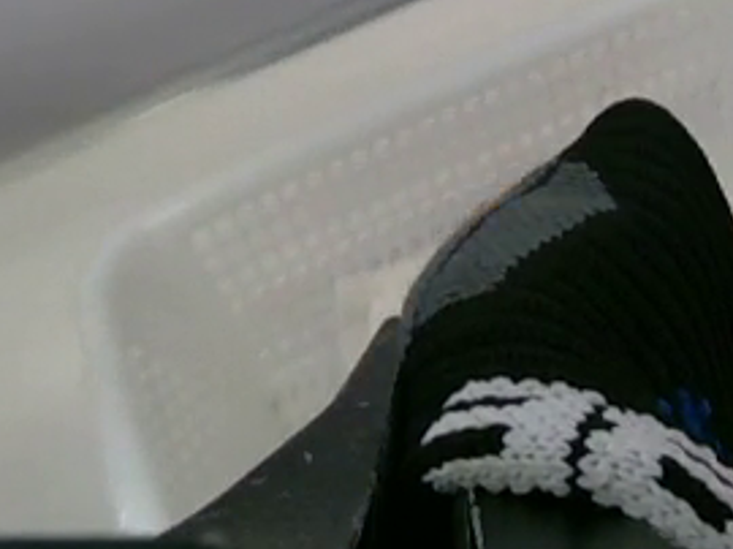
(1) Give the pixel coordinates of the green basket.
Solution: Not in view
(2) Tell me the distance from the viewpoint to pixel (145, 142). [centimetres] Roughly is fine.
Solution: 60 centimeters
